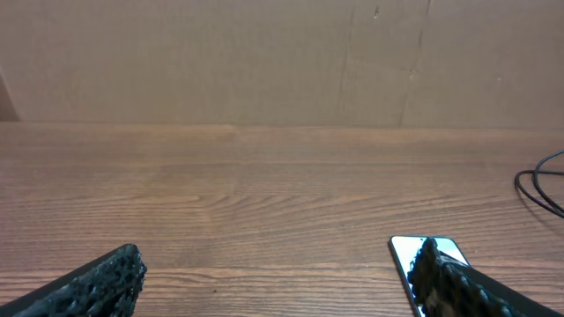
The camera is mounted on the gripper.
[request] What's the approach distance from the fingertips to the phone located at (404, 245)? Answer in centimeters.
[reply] 17.7 cm
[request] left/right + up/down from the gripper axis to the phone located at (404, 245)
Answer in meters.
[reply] 0.138 m right and 0.158 m down
